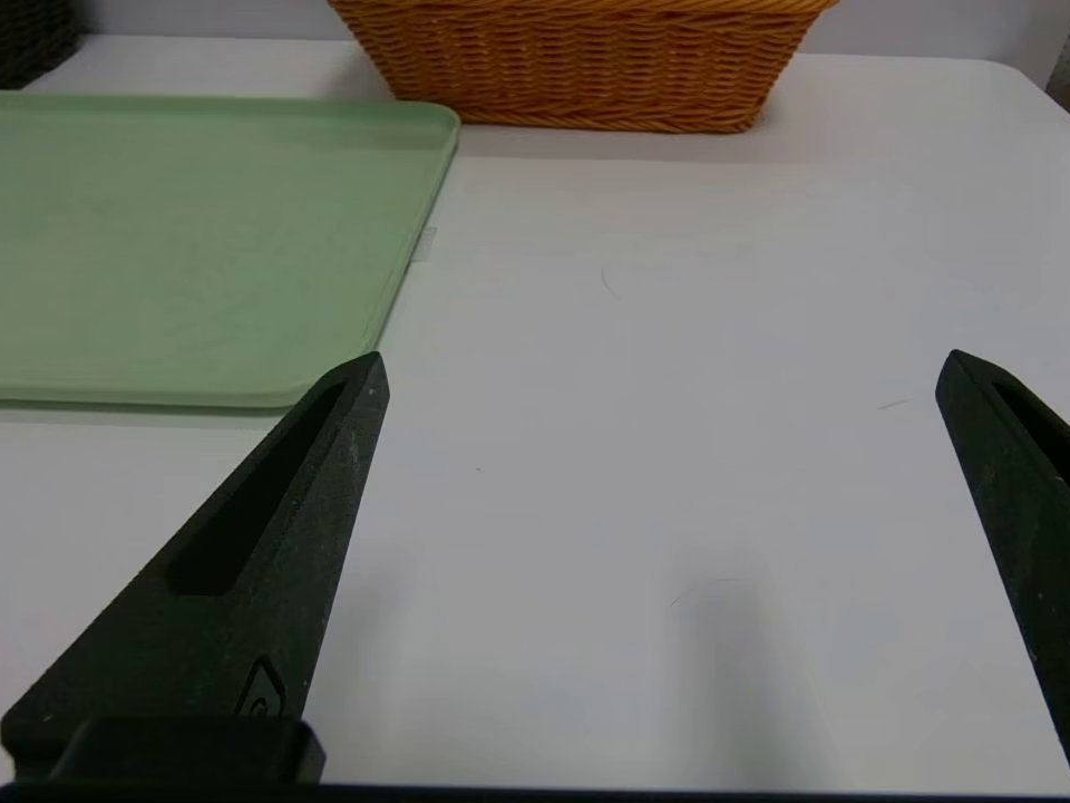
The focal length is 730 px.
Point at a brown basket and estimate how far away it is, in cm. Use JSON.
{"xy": [629, 65], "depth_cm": 40.4}
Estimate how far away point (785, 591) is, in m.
0.211
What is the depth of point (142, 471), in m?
0.240
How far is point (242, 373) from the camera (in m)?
0.275
